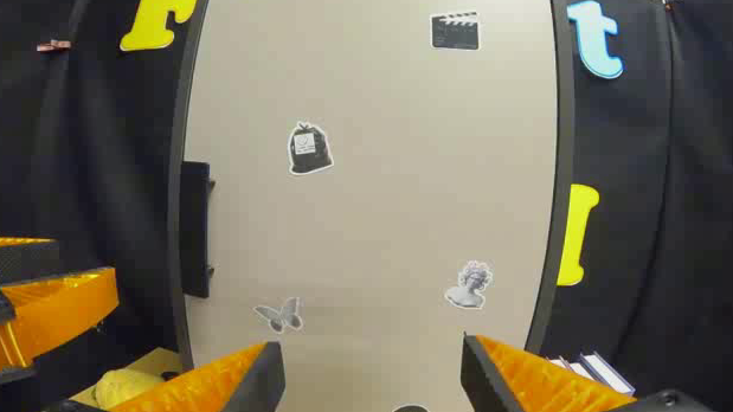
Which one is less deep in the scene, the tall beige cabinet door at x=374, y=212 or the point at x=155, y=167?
the tall beige cabinet door at x=374, y=212
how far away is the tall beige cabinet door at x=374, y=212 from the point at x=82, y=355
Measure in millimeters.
~1107 mm
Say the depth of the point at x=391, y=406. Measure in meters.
~0.342 m
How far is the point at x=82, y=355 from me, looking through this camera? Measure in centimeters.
~80.5 cm
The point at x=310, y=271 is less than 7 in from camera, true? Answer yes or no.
no
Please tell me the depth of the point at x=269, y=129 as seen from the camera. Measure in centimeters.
~32.5 cm
